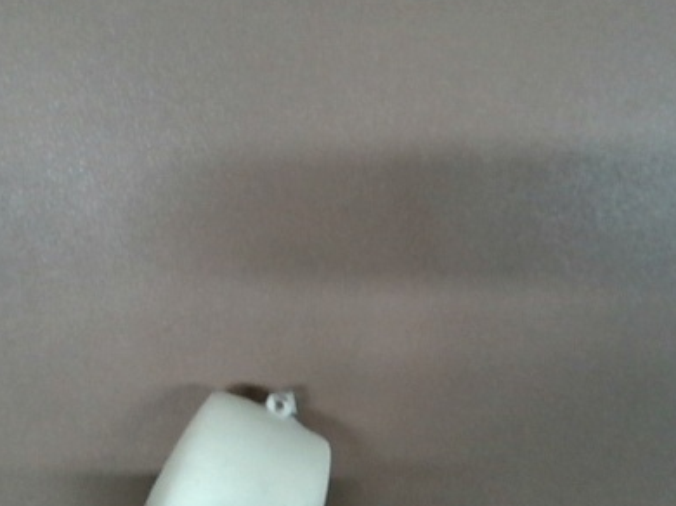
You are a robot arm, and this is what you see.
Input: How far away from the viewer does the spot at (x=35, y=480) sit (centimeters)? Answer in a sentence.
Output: In this image, the depth of the spot at (x=35, y=480) is roughly 15.4 centimeters.
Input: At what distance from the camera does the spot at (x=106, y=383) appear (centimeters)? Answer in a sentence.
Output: The distance from the camera to the spot at (x=106, y=383) is 15.4 centimeters.
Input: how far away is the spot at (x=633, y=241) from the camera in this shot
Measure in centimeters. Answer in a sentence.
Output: Relative to the camera, the spot at (x=633, y=241) sits at a depth of 15.8 centimeters.
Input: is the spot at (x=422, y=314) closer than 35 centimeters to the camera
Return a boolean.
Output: True
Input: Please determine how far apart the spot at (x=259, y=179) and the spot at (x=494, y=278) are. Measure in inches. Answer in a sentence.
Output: distance from the spot at (x=259, y=179) to the spot at (x=494, y=278) is roughly 2.3 inches
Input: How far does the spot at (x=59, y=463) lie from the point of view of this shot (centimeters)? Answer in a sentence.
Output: From the lens, the spot at (x=59, y=463) is about 15.4 centimeters away.
